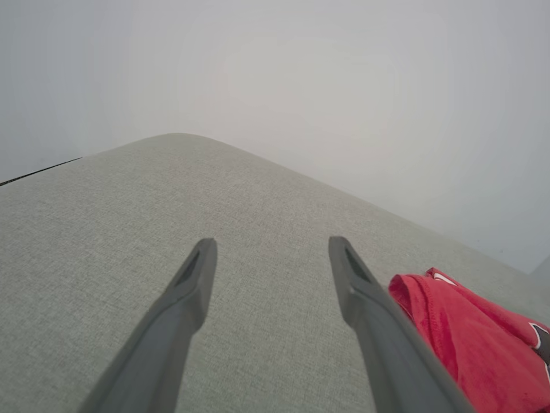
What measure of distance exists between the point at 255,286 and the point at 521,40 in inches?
26.47

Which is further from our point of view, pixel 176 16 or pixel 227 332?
pixel 176 16

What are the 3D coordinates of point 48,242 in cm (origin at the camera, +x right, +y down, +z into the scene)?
(-20.0, 3.2, 24.3)

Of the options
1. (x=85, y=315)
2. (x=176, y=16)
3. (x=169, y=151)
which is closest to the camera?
(x=85, y=315)

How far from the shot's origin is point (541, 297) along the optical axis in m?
0.389

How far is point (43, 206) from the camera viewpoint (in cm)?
27.7

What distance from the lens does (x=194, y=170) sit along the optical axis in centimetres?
41.1

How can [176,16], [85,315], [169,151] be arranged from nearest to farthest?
[85,315], [169,151], [176,16]

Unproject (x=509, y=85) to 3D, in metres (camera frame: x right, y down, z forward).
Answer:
(0.477, -0.246, 0.541)

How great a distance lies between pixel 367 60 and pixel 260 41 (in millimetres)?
240

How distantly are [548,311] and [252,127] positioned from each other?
2.130 feet

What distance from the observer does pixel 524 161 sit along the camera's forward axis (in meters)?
0.600

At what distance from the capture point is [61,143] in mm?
844

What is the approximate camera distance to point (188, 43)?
647 mm

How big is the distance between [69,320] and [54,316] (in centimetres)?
1.2

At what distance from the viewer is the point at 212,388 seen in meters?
0.193

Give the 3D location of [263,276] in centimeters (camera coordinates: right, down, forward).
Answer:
(-1.1, 6.6, 27.2)

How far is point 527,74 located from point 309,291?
0.635 metres

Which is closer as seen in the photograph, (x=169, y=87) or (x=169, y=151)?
(x=169, y=151)

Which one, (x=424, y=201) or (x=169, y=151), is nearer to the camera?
(x=169, y=151)

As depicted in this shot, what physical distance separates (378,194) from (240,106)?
41.5 centimetres

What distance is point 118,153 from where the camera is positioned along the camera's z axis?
1.319 ft

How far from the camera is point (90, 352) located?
18.8cm
